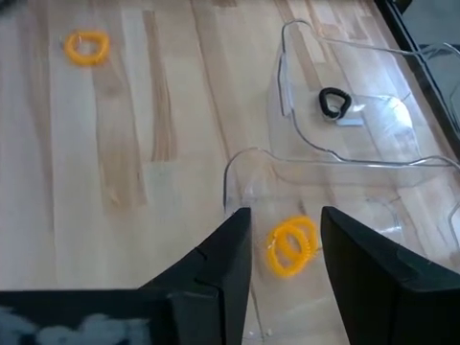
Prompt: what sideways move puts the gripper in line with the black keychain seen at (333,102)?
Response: right 9.2cm

